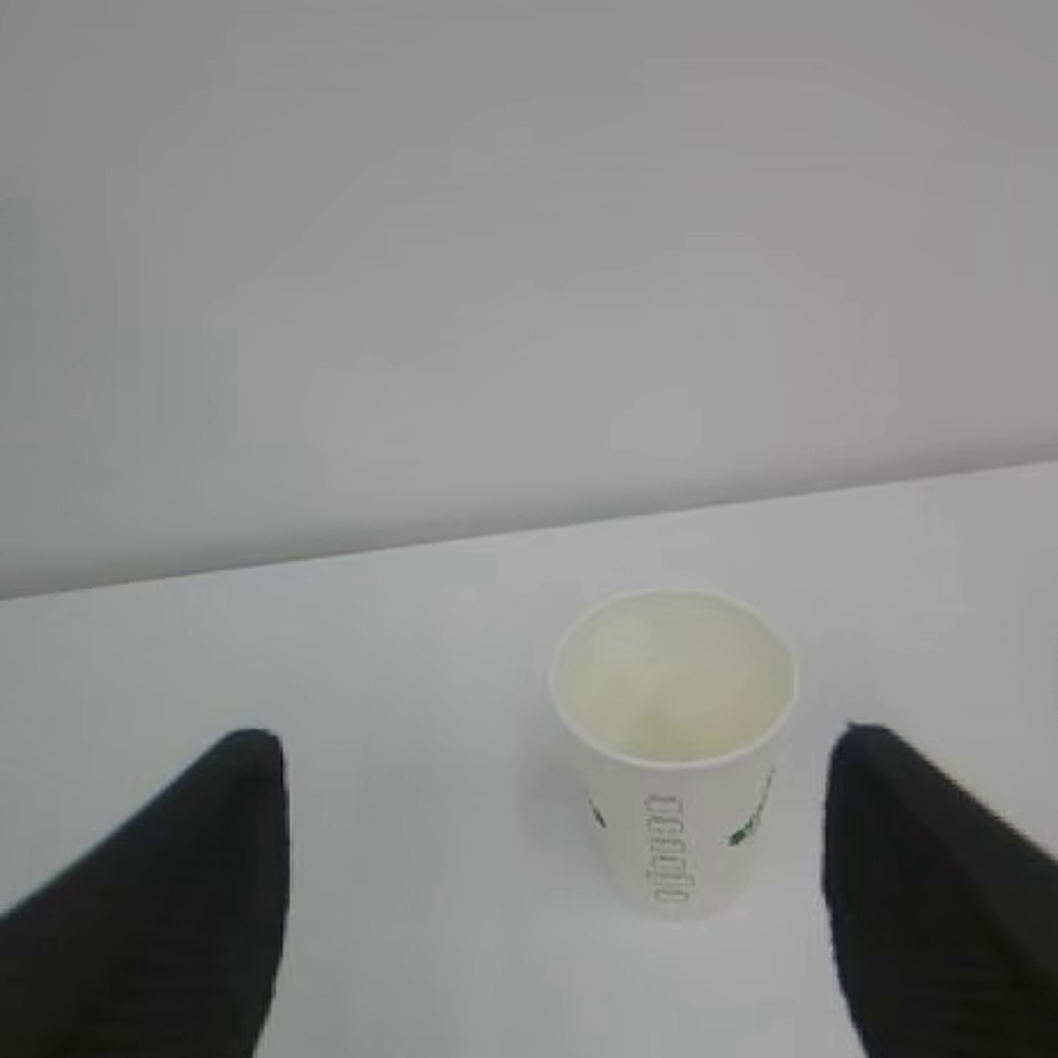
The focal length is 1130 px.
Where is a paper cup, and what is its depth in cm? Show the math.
Location: (675, 688)
Edges: (618, 888), (697, 592)
Size in pixels = √((697 - 618)² + (888 - 592)²) = 306 px
True size ≈ 12.3 cm
Distance from the camera = focal length · true size / size in pixels = 1130 · 12.3 / 306 = 45.4 cm
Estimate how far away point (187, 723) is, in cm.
55.2
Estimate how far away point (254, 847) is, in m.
0.10
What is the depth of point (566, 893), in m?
0.46
